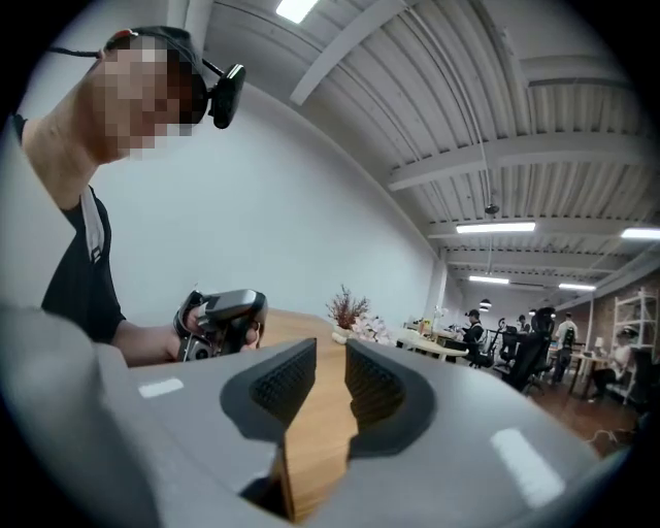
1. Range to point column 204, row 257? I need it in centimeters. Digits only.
100.0
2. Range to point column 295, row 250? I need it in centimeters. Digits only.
146.2
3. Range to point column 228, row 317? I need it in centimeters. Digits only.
17.0
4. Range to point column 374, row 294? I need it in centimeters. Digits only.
224.4
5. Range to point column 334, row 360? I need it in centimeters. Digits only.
51.6
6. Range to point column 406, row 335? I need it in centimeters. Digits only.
126.2
